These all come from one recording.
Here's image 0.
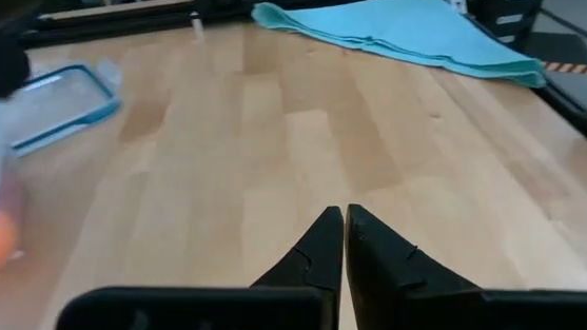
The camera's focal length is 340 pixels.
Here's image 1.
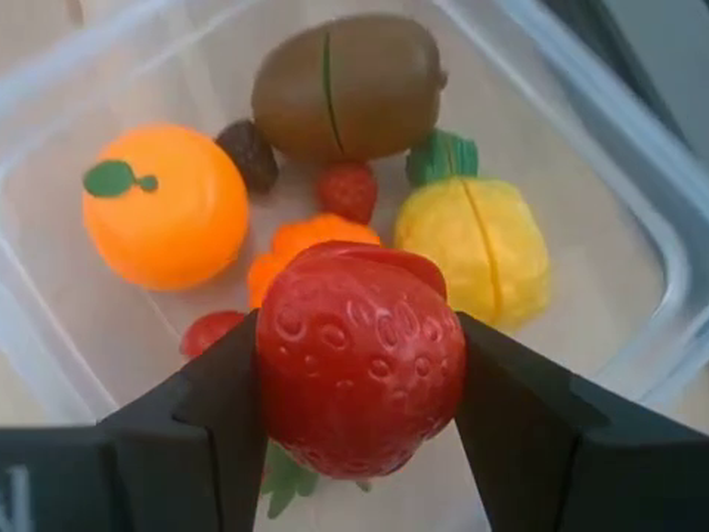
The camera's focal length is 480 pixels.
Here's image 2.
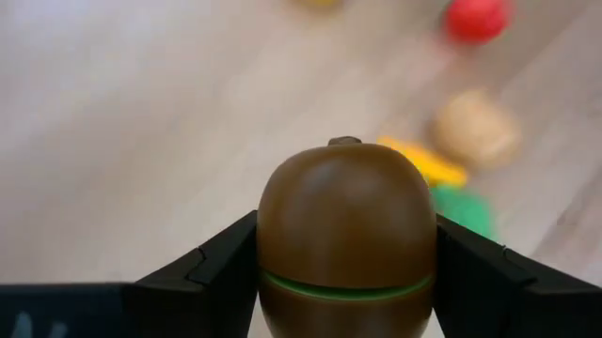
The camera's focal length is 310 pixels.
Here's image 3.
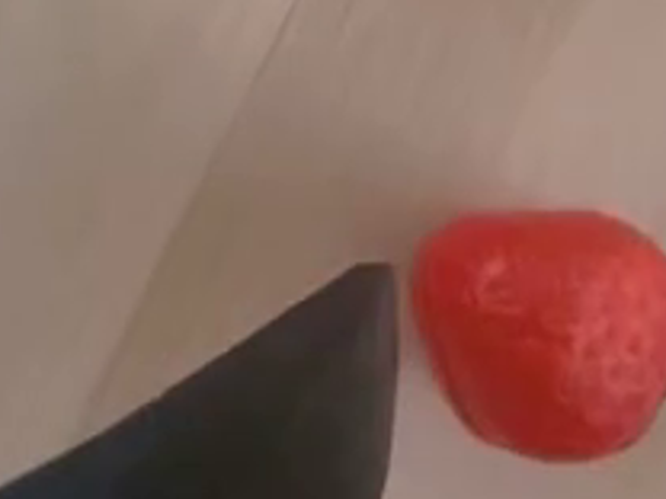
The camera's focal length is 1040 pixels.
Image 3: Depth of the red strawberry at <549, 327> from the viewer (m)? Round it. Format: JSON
{"estimate_m": 0.16}

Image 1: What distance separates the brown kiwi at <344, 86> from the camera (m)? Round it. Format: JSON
{"estimate_m": 0.15}

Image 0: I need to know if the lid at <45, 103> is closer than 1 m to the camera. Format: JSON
{"estimate": true}

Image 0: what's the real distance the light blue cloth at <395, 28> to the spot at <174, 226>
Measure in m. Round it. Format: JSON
{"estimate_m": 0.40}

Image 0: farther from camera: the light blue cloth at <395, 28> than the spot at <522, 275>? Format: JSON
{"estimate": true}

